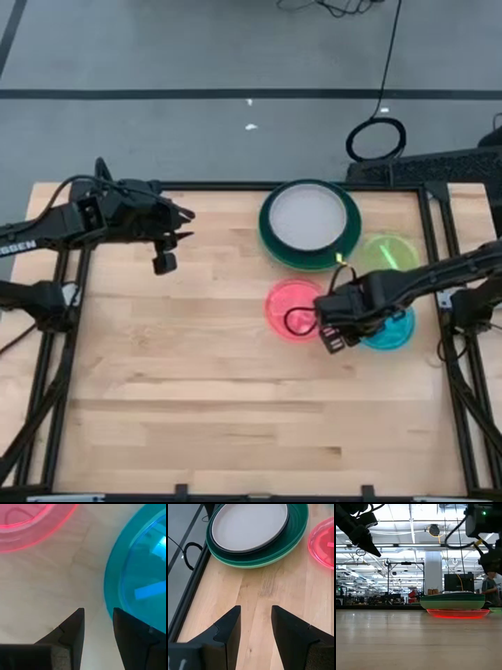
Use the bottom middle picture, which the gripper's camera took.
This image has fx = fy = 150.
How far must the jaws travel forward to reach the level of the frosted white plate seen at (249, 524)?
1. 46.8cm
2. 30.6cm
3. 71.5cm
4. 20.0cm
2
